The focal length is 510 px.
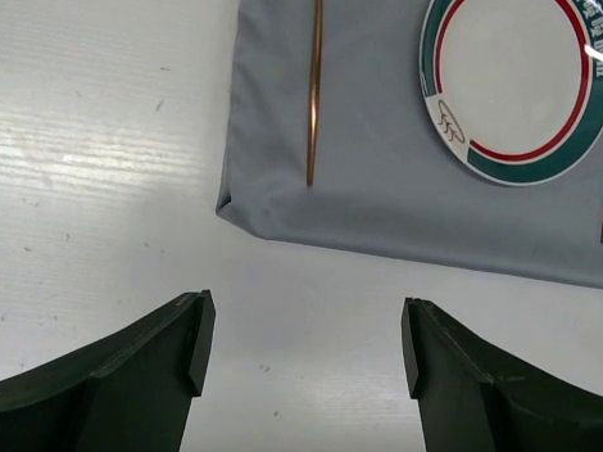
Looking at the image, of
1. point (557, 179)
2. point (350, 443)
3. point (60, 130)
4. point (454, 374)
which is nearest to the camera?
point (454, 374)

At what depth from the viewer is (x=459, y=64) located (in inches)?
16.49

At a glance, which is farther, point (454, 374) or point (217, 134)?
point (217, 134)

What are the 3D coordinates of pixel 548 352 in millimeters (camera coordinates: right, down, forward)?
(241, 123, 474)

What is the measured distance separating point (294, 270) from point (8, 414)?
1.109 feet

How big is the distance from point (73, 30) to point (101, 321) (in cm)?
19.9

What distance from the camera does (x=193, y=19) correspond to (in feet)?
1.201

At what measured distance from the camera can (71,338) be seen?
357 millimetres

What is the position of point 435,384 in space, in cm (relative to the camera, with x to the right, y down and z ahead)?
(3.1, 3.7, 11.4)

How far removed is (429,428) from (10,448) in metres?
0.092

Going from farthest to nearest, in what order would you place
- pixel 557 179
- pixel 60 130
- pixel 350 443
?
pixel 557 179 > pixel 350 443 > pixel 60 130

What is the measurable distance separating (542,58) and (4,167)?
0.434m

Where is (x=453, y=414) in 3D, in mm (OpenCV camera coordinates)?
(30, 37, 97)

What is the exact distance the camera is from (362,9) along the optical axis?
1.300 feet

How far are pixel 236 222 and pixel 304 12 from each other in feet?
0.542

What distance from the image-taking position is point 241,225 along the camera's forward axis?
0.372 metres

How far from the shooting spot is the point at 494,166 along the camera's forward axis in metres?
0.427

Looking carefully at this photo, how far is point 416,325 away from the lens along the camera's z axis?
138 mm

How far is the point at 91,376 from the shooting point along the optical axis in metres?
0.085

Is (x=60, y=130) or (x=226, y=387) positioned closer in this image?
(x=60, y=130)

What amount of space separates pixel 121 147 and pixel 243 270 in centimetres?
12.3

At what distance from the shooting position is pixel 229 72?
0.375 meters
